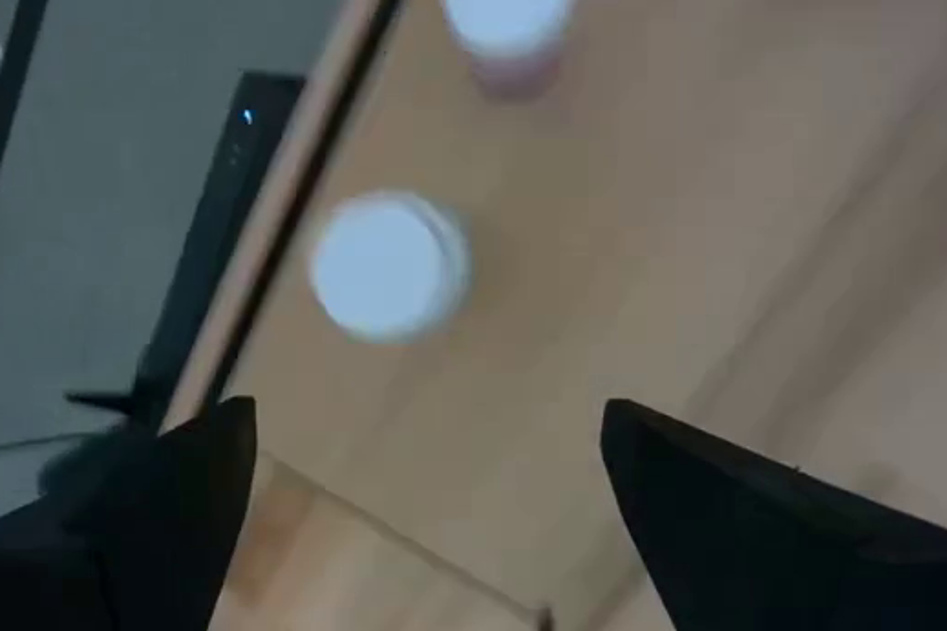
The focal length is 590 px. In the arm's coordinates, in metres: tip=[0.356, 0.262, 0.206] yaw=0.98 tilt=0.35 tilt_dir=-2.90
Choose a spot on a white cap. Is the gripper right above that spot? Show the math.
White cap: at (390, 260)
Spot straight below the gripper: (507, 327)
Error right in the image ~ -0.029 m
Error up in the image ~ 0.031 m
Image right, in the arm's axes = (cos(yaw), sin(yaw)) = (cos(0.98), sin(0.98)) = (0.557, 0.830)
Image up, in the arm's axes = (-sin(yaw), cos(yaw)) = (-0.830, 0.557)
Move = error right * image right + error up * image up = -0.029 * (0.557, 0.830) + 0.031 * (-0.830, 0.557) = (-0.042, -0.007) m
New position = tip + move = (0.356, 0.262) + (-0.042, -0.007) = (0.314, 0.255) m
Distance to move = sqrt((-0.042)**2 + (-0.007)**2) = 0.043 m
Lined up (within 0.02 m)? 0.043 >= 0.02, so no
